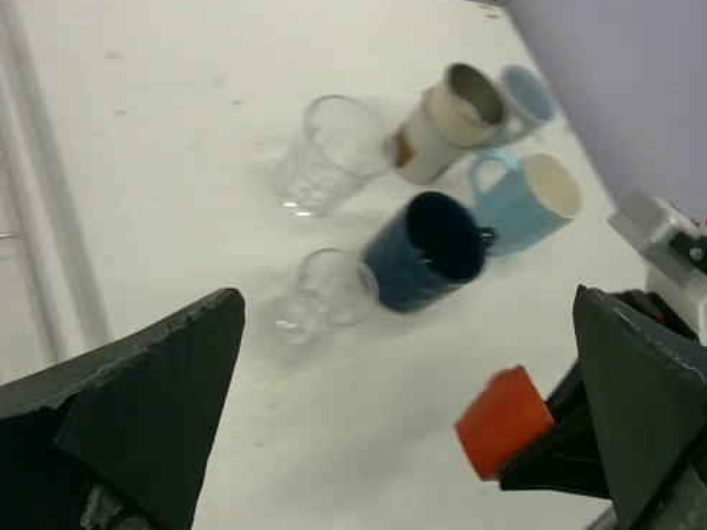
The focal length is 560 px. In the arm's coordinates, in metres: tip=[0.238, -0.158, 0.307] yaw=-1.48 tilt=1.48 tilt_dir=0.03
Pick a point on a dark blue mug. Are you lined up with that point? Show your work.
Dark blue mug: at (414, 259)
Where the gripper would land if it went straight down: (179, 507)
Error right in the image: about 0.122 m
Error up in the image: about 0.184 m
Image right, in the arm's axes = (cos(yaw), sin(yaw)) = (cos(-1.48), sin(-1.48)) = (0.091, -0.996)
Image up, in the arm's axes = (-sin(yaw), cos(yaw)) = (0.996, 0.091)
Move = error right * image right + error up * image up = 0.122 * (0.091, -0.996) + 0.184 * (0.996, 0.091) = (0.194, -0.105) m
New position = tip + move = (0.238, -0.158) + (0.194, -0.105) = (0.432, -0.263) m
Distance to move = sqrt(0.194^2 + (-0.105)^2) = 0.221 m
Lined up (within 0.02 m)? 0.221 >= 0.02, so no
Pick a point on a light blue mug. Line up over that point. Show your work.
Light blue mug: at (535, 198)
Where the gripper would land if it went straight down: (179, 507)
Error right in the image: about 0.242 m
Error up in the image: about 0.281 m
Image right, in the arm's axes = (cos(yaw), sin(yaw)) = (cos(-1.48), sin(-1.48)) = (0.091, -0.996)
Image up, in the arm's axes = (-sin(yaw), cos(yaw)) = (0.996, 0.091)
Move = error right * image right + error up * image up = 0.242 * (0.091, -0.996) + 0.281 * (0.996, 0.091) = (0.302, -0.215) m
New position = tip + move = (0.238, -0.158) + (0.302, -0.215) = (0.540, -0.373) m
Distance to move = sqrt(0.302^2 + (-0.215)^2) = 0.371 m
Lined up before the move (within 0.02 m)? 0.371 >= 0.02, so no
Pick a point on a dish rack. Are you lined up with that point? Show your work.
Dish rack: at (33, 303)
Where the gripper would land if it went straight down: (179, 507)
Error right in the image: about -0.119 m
Error up in the image: about 0.110 m
Image right, in the arm's axes = (cos(yaw), sin(yaw)) = (cos(-1.48), sin(-1.48)) = (0.091, -0.996)
Image up, in the arm's axes = (-sin(yaw), cos(yaw)) = (0.996, 0.091)
Move = error right * image right + error up * image up = -0.119 * (0.091, -0.996) + 0.110 * (0.996, 0.091) = (0.099, 0.129) m
New position = tip + move = (0.238, -0.158) + (0.099, 0.129) = (0.337, -0.029) m
Distance to move = sqrt(0.099^2 + 0.129^2) = 0.163 m
Lined up (within 0.02 m)? 0.163 >= 0.02, so no
